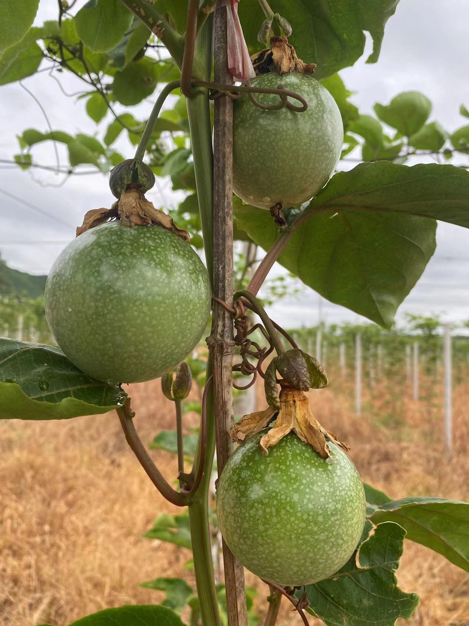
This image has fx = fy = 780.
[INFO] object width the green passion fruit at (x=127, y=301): 65 mm
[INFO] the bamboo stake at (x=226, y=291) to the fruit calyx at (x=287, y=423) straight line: 65 mm
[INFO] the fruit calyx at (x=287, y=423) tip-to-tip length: 44 mm
